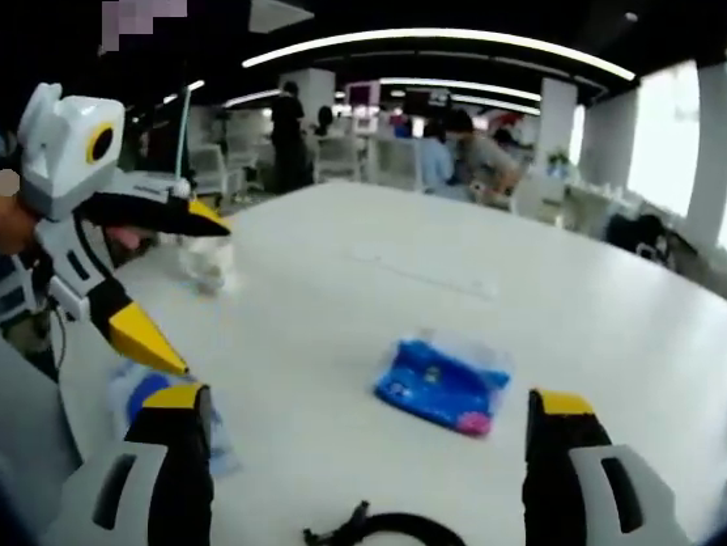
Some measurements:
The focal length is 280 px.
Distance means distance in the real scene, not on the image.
Input: What distance is there between the spot at <589, 155> and the spot at <196, 322>? Reply in plain English.
Output: A straight line from the spot at <589, 155> to the spot at <196, 322> would be 605.1 centimetres long.
Input: In this image, which is closer: the spot at <341, 240> or the spot at <301, 159>? Reply in plain English.
Output: When the spot at <341, 240> and the spot at <301, 159> are compared by distance to the camera, the closer is the spot at <341, 240>.
Input: Quick one: the spot at <196, 322> nearer the lens than the spot at <425, 98>?
Output: yes
Input: Which would the camera see as farther away: the spot at <273, 310> or the spot at <589, 155>? Reply in plain English.
Output: Comparing how far the spot at <273, 310> and the spot at <589, 155> are from the camera, the farther is the spot at <589, 155>.
Input: Calculate the distance from the spot at <341, 240> to the spot at <470, 296>. Reply in plain English.
Output: Taking depth into account, the spot at <341, 240> and the spot at <470, 296> are 31.1 centimetres apart.
Input: How far is it from the spot at <301, 159> over to the spot at <425, 98>? Reply in plain English.
Output: The real-world distance between the spot at <301, 159> and the spot at <425, 98> is approximately 170.0 centimetres.
Input: From this vantage point, how far off is the spot at <470, 296>? Reply in plain English.
Output: The scene depth at the spot at <470, 296> is 44.5 centimetres.
